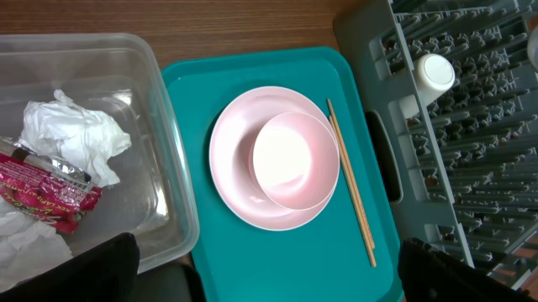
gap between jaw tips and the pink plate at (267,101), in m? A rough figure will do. 0.29 m, roughly.
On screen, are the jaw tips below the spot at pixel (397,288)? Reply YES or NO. NO.
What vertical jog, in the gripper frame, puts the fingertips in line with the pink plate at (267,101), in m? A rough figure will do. It's 0.03 m down in the gripper's frame.
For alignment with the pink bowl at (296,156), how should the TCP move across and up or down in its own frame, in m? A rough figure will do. The gripper should go 0.04 m right and 0.10 m down.
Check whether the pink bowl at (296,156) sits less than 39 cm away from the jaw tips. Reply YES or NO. YES
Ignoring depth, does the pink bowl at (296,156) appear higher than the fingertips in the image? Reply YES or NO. YES.
